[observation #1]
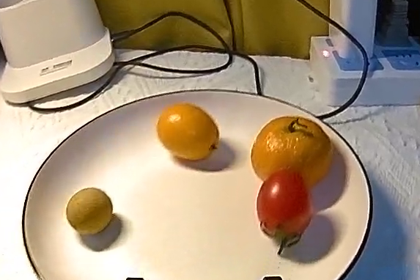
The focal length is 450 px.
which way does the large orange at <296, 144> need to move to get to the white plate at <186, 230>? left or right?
Left.
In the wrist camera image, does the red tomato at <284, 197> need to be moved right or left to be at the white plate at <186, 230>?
Left.
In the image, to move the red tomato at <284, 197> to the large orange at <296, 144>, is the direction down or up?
Up.
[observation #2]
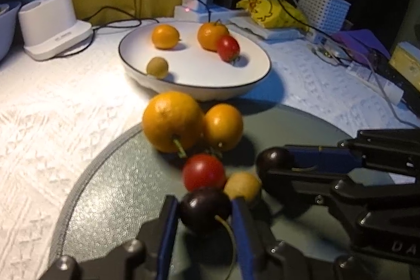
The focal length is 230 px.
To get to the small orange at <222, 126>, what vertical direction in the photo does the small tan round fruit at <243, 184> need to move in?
Up.
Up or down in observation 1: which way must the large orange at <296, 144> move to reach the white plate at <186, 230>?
Down.
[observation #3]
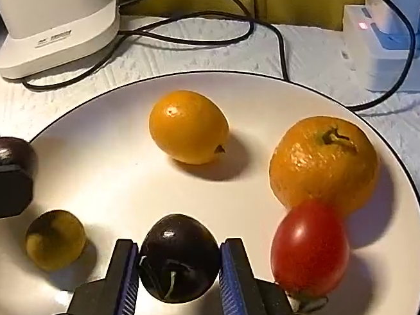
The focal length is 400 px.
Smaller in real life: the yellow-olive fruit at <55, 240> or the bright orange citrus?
The yellow-olive fruit.
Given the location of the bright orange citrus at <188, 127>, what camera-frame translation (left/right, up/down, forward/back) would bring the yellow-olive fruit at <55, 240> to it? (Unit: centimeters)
Right: 5.3 cm / up: 4.6 cm / forward: 2.4 cm.
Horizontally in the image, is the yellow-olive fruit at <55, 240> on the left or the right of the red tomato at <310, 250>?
Left.
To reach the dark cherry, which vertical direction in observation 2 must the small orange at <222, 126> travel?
Down.
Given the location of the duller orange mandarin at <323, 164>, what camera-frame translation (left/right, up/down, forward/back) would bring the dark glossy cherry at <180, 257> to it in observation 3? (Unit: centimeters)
Right: 5.1 cm / up: 2.6 cm / forward: 2.3 cm.
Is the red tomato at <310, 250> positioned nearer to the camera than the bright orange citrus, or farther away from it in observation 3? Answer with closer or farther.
Closer.
